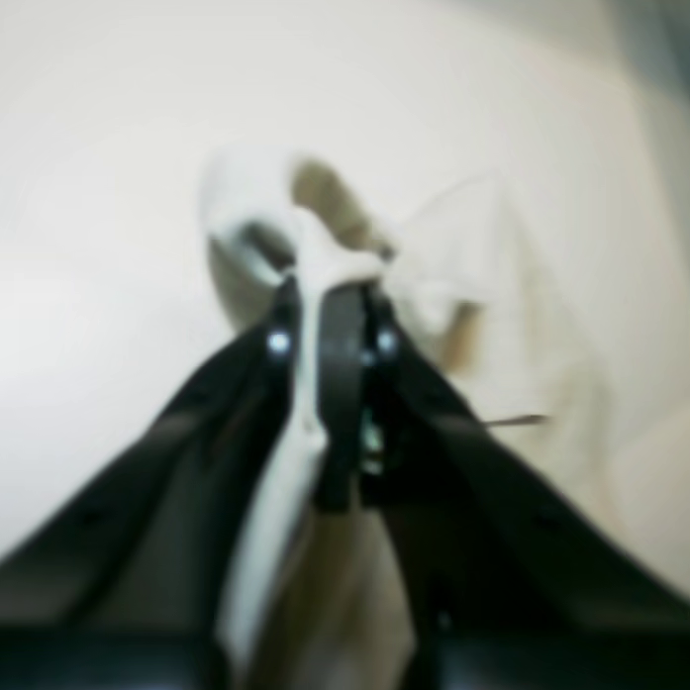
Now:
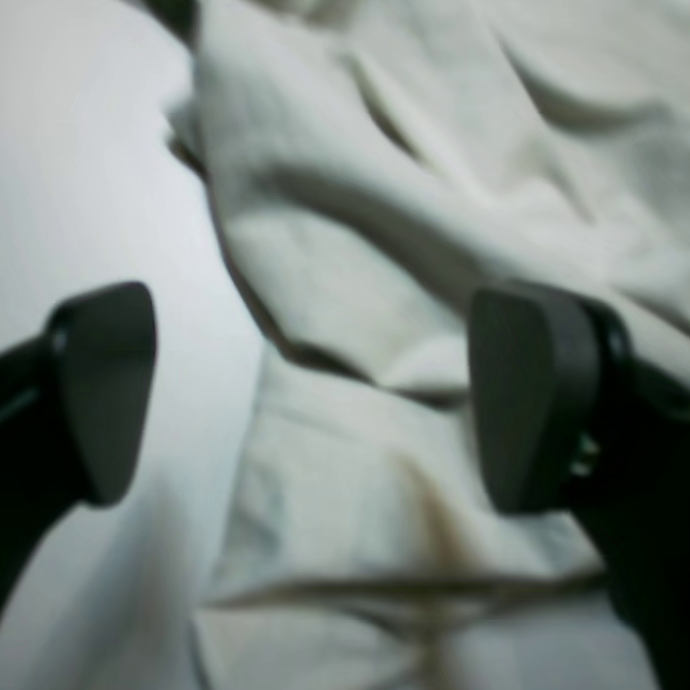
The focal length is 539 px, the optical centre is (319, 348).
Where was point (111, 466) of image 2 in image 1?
on the gripper
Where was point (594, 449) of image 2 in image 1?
on the gripper
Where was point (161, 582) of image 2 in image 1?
out of view
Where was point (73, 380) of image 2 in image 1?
on the gripper
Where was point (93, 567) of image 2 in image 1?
out of view
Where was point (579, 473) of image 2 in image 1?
on the gripper
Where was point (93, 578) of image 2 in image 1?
out of view
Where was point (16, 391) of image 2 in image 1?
on the gripper
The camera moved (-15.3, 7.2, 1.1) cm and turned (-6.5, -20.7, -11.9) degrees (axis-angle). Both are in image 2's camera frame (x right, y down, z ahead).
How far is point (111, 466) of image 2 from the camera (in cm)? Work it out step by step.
In image 1: it moves with the camera, so can't triangulate
Depth by eye: about 8.8 cm
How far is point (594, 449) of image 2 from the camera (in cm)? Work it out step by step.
In image 1: it moves with the camera, so can't triangulate
Depth by eye: about 7.8 cm
